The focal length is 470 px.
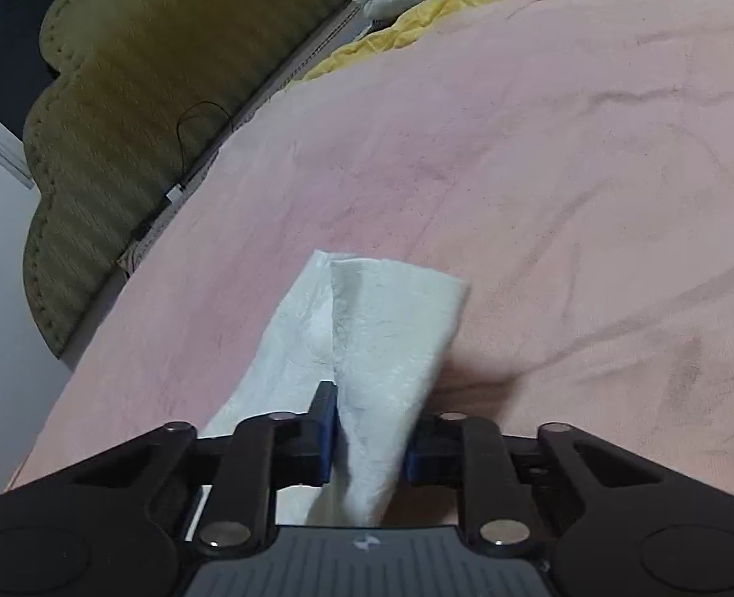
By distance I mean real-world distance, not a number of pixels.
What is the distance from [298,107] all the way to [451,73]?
1.072 feet

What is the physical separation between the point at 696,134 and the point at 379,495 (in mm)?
165

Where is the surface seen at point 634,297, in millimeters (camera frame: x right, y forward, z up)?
(82, 130, 0)

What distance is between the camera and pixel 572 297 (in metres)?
0.15

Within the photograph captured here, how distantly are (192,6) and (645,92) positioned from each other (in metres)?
1.56

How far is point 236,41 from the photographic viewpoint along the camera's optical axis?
1375 mm

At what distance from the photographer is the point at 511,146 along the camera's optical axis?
21.9 cm

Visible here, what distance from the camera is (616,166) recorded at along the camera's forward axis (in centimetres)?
16.3

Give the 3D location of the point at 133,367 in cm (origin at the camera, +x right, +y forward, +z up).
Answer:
(-23.8, 44.6, -7.2)

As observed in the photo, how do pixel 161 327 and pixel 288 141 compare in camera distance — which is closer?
pixel 161 327

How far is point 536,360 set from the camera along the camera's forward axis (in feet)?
0.47

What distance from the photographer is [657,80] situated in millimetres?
168

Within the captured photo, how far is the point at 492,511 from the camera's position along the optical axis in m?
0.06

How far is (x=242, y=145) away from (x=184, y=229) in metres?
0.17

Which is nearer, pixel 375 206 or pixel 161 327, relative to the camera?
pixel 375 206

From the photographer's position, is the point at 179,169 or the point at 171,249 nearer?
the point at 171,249

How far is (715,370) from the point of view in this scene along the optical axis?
0.329 ft

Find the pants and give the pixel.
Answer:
(379, 340)
